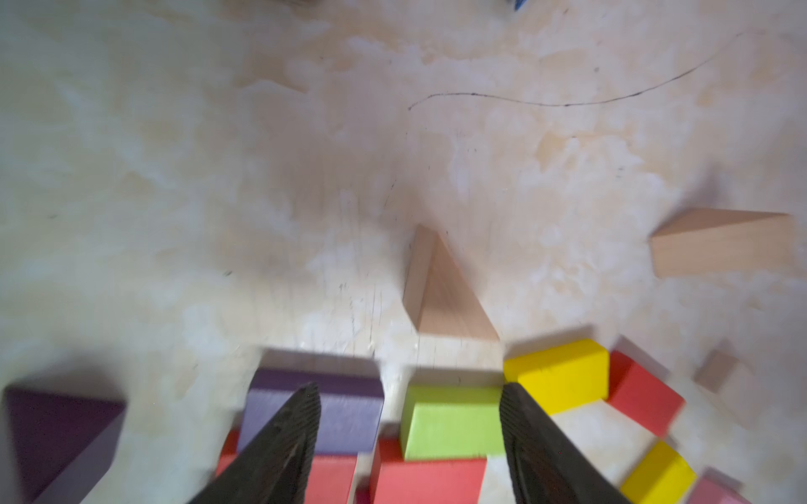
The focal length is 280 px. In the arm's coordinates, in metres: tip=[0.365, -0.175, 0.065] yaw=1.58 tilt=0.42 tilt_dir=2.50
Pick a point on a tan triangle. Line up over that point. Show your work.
Tan triangle: at (441, 303)
Where the gripper would land: (379, 332)
Offset right in the image: about 0.022 m
Offset up in the image: about 0.024 m
Image right, in the arm's axes = (cos(yaw), sin(yaw)) = (cos(1.58), sin(1.58)) = (-0.009, 1.000)
Image up, in the arm's axes = (-sin(yaw), cos(yaw)) = (-1.000, -0.009)
Move = offset right * image right + offset up * image up = 0.022 * (-0.009, 1.000) + 0.024 * (-1.000, -0.009) = (-0.024, 0.022) m
Target = tip + move = (0.365, -0.175) + (-0.024, 0.022) = (0.341, -0.153) m
Distance to move = sqrt((-0.024)^2 + 0.022^2) = 0.033 m
Already lined up (within 0.02 m)? 0.033 >= 0.02, so no
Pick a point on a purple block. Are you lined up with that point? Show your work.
Purple block: at (351, 396)
Where the gripper would land: (379, 332)
Offset right in the image: about -0.015 m
Offset up in the image: about -0.021 m
Image right, in the arm's axes = (cos(yaw), sin(yaw)) = (cos(1.58), sin(1.58)) = (-0.009, 1.000)
Image up, in the arm's axes = (-sin(yaw), cos(yaw)) = (-1.000, -0.009)
Move = offset right * image right + offset up * image up = -0.015 * (-0.009, 1.000) + (-0.021) * (-1.000, -0.009) = (0.021, -0.015) m
Target = tip + move = (0.365, -0.175) + (0.021, -0.015) = (0.386, -0.190) m
Distance to move = sqrt(0.021^2 + (-0.015)^2) = 0.026 m
Lined up (within 0.02 m)? 0.026 >= 0.02, so no
